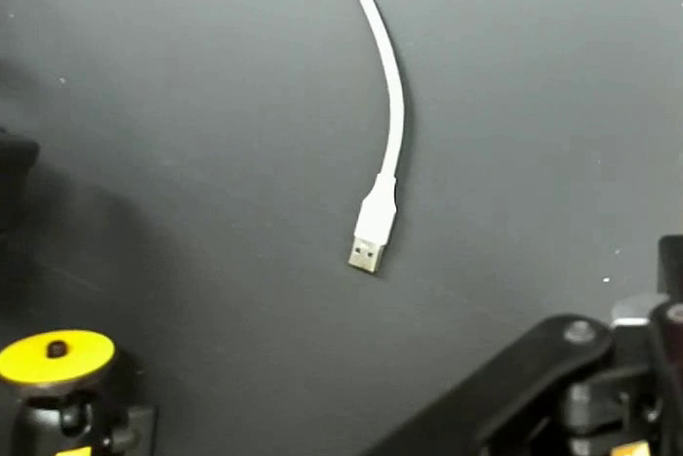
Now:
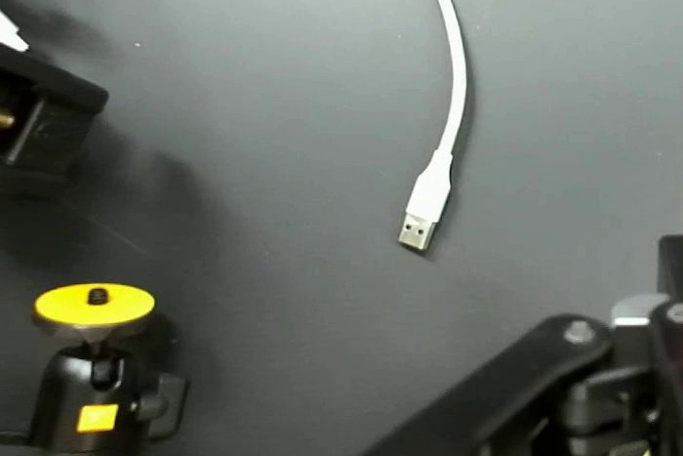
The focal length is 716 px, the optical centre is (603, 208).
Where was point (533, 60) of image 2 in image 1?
[469, 73]
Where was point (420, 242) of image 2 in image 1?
[370, 265]
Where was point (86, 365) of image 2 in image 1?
[54, 414]
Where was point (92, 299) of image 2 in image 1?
[51, 353]
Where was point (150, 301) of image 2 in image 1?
[109, 346]
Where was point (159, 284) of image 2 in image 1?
[116, 322]
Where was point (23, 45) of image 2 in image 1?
out of view
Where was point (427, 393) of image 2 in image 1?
[390, 404]
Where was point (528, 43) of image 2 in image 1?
[463, 56]
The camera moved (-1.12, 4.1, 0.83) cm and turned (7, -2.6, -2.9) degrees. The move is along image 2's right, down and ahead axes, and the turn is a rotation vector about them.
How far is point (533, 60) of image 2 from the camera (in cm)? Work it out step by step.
In image 1: (469, 73)
Lens distortion: small
Corrected for the turn = (469, 73) rotated by (-7, 2.6, 2.9) degrees = (509, 157)
Parallax in y = 157 - 60 = 97 px
Pixels from centre = 157 - 208 = -51 px
Depth = (focal length * move down - pixels from centre * move ahead) / parallax = (716 * 4.1 - (-51) * 0.83) / 97 = (2935.6 - (-42.33)) / 97 = 2977.93 / 97 = 30.7 cm
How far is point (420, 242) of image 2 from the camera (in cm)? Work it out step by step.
In image 1: (370, 265)
Lens distortion: small
Corrected for the turn = (370, 265) rotated by (-7, 2.6, 2.9) degrees = (397, 342)
Parallax in y = 342 - 242 = 100 px
Pixels from centre = 342 - 208 = 134 px
Depth = (focal length * move down - pixels from centre * move ahead) / parallax = (716 * 4.1 - 134 * 0.83) / 100 = (2935.6 - 111.22) / 100 = 2824.38 / 100 = 28.2 cm
